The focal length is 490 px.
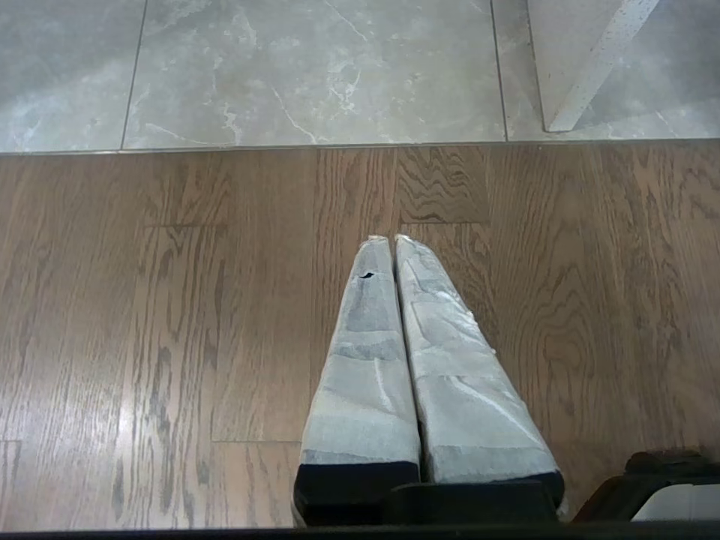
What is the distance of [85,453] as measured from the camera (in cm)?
63.6

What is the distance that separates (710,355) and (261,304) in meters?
0.62

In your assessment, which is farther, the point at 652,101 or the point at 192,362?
the point at 652,101

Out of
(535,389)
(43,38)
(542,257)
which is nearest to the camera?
(535,389)

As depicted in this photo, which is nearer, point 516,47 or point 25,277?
point 25,277

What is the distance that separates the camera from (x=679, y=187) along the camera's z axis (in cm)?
74.2

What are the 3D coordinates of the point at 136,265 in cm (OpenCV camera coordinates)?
(-33.4, -0.7, 71.7)

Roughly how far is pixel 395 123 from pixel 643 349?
1.619ft

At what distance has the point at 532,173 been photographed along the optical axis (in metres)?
0.76

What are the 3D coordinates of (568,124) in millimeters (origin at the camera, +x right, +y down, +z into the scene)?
(319, -223, 751)

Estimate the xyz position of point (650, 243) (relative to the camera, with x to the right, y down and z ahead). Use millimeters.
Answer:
(424, -39, 716)

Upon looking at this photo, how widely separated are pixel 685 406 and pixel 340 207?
0.55 meters

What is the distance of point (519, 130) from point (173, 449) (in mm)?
696

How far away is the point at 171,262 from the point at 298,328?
218 mm

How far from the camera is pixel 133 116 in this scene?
803 millimetres

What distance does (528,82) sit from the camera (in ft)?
2.65

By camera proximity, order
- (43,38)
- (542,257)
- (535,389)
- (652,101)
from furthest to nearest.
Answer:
(43,38)
(652,101)
(542,257)
(535,389)

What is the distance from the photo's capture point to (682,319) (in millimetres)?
681

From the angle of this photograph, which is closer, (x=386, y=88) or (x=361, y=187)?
(x=361, y=187)

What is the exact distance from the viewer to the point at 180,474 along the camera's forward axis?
625 millimetres

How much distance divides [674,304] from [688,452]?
198 millimetres

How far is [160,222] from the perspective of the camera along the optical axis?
0.74m

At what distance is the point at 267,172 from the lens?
30.14 inches
